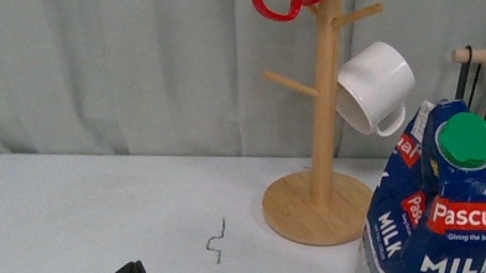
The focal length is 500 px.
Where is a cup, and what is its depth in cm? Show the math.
Location: (376, 80)
Opposite edges: (361, 131), (386, 45)
Size in pixels = √((386 − 361)² + (131 − 45)²) = 90 px
Real size ≈ 9.1 cm
Depth = focal length × real size / size in pixels = 500 × 9.1 / 90 = 50.6 cm
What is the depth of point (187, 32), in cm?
53.5
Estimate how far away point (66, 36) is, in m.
0.539
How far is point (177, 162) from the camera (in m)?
0.636
